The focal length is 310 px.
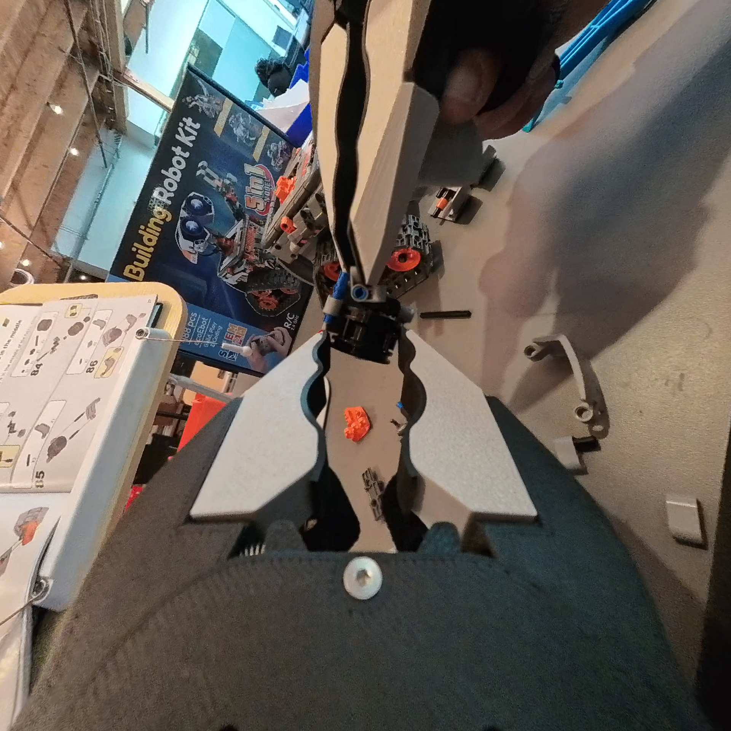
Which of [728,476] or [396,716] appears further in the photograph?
[728,476]

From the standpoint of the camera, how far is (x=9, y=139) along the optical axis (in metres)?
3.732

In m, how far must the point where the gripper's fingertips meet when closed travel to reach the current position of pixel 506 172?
0.188

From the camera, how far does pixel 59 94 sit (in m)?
4.302

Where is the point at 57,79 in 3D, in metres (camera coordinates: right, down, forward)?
(-4.215, -3.923, 4.200)

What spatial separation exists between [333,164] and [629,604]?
0.511 feet

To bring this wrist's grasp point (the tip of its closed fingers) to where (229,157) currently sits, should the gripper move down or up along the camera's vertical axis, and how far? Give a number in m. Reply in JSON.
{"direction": "up", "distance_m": 0.243}

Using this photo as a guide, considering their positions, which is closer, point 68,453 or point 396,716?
point 396,716

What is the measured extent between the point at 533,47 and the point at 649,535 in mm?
182

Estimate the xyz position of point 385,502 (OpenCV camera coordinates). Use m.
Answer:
(0.015, 0.101, 0.227)

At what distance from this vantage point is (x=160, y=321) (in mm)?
305

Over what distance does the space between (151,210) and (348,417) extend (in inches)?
12.95

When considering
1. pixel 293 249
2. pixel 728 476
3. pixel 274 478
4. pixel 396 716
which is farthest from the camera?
pixel 293 249

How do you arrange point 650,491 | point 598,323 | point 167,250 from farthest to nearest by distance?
point 167,250 > point 598,323 > point 650,491

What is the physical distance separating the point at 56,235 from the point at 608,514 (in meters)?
7.338

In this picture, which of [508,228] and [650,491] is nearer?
[650,491]

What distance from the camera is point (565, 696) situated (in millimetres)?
38

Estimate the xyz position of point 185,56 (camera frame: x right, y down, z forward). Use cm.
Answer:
(-288.7, -495.5, 491.2)

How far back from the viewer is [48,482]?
0.761ft

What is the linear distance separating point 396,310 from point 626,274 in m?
0.118

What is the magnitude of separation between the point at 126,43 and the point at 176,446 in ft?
20.349

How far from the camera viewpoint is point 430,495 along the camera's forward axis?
0.068 m

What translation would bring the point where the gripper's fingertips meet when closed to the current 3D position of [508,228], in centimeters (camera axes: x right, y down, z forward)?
(10.1, -8.1, 6.5)

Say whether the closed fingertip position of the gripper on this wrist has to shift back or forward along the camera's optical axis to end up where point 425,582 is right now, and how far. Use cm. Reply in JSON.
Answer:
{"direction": "back", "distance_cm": 10.3}

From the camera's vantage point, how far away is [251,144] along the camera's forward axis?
0.390 m

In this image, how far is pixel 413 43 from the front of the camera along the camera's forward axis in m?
0.089

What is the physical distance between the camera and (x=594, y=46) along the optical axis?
0.197m
